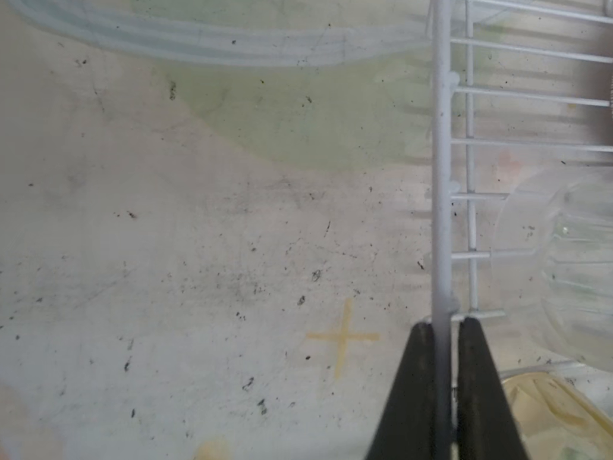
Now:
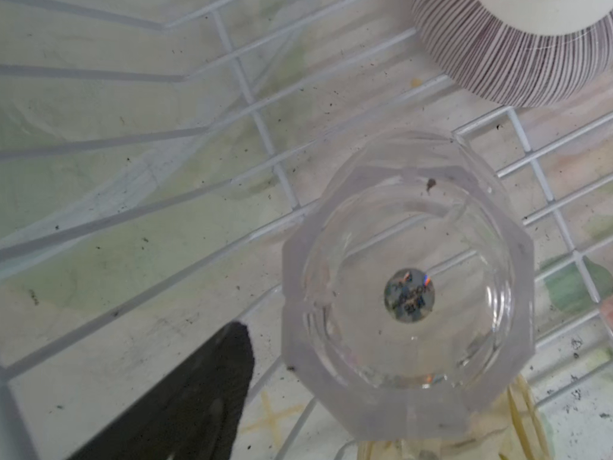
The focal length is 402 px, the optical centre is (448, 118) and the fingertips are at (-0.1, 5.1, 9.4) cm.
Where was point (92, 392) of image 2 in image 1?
[176, 218]
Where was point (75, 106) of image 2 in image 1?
out of view
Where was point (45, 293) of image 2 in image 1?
[186, 93]
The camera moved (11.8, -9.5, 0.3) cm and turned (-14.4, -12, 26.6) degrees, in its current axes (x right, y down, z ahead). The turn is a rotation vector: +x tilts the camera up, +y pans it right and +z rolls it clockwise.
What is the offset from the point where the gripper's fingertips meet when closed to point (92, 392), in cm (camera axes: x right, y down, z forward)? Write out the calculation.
Match in image 1: (176, 218)
Lens distortion: small
With the camera's turn undone = (176, 218) rotated by (14.4, 12, -26.6) degrees = (333, 190)
Disparity in x = 333 - 92 = 241 px
Pixels from centre = 333 - 448 = -115 px
Depth = (focal length · move right - pixels from centre · move ahead) / disparity = (402 · 11.8 - (-115) · 0.3) / 241 = (4743.6 - (-34.5)) / 241 = 4778.1 / 241 = 19.8 cm
Right of the camera ≈ -17.5 cm
Down from the camera ≈ 12.7 cm
From the fingertips = (right, down, depth) - fingertips = (-17.5, 12.7, 19.8) - (-0.1, 5.1, 9.4) = (-17.4, 7.6, 10.4) cm
Between the fingers? no
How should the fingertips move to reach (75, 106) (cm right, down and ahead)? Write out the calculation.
Match in image 1: out of view, so can't triangulate
Estimated depth ≈ 20.6 cm
Right of the camera = (x - centre x) · depth / focal length = (75 - 448) · 20.6 / 402 = -19.1 cm
Down from the camera = (y - centre y) · depth / focal length = (106 - 118) · 20.6 / 402 = -0.6 cm
From the fingertips = (right, down, depth) - fingertips = (-19.1, -0.6, 20.6) - (-0.1, 5.1, 9.4) = (-19.0, -5.7, 11.2) cm
Between the fingers? no
